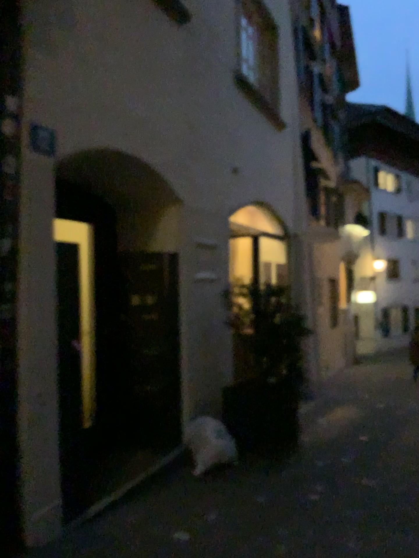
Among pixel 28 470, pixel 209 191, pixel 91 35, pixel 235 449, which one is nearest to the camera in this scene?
pixel 28 470

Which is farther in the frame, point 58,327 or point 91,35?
point 91,35

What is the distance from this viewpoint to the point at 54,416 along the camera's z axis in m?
2.64

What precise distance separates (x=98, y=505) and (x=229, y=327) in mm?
2104

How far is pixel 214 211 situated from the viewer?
15.2 ft

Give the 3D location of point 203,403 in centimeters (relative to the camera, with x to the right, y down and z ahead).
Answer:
(-5, 120, 440)

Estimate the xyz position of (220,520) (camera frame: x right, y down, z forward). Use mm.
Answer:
(72, 1502, 2900)

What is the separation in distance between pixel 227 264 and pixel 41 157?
8.03ft

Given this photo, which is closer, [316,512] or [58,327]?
[58,327]

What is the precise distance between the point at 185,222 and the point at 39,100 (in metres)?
1.86

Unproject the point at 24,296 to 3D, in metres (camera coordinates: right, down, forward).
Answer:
(-0.97, 0.12, 2.51)

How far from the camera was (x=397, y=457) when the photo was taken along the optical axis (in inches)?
168

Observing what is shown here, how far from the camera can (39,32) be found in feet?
8.62

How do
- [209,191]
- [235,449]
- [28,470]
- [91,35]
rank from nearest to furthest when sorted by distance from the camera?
1. [28,470]
2. [91,35]
3. [235,449]
4. [209,191]

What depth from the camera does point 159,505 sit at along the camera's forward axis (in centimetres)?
310

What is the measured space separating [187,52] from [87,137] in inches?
68.6

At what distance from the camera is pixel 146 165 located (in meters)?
3.64

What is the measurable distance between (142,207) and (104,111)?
126cm

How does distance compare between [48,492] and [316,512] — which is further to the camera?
[316,512]

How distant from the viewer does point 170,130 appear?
391 centimetres

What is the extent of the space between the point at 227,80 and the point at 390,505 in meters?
4.10

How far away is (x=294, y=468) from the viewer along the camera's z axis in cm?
389

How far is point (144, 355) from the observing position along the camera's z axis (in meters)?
4.11
